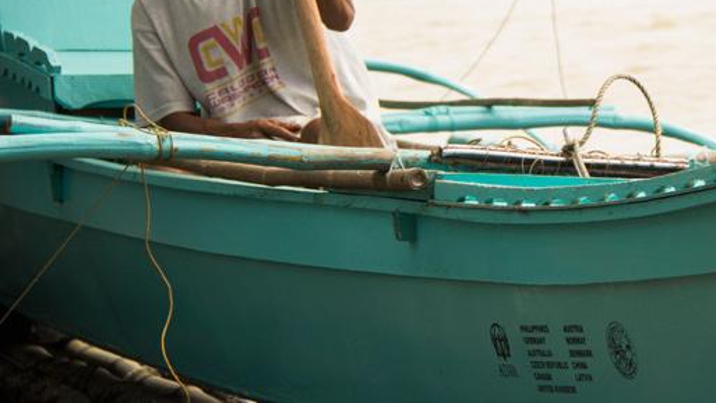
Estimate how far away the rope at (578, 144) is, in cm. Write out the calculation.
Opposite edges: (635, 76), (580, 176)
Actual size ≈ 26.0 cm
Apparent size = √((635 - 580)² + (176 - 76)²) = 114 px
Focal length ≈ 2990 px
Depth = focal length × actual size / apparent size = 2990 × 26.0 / 114 = 681.9 cm
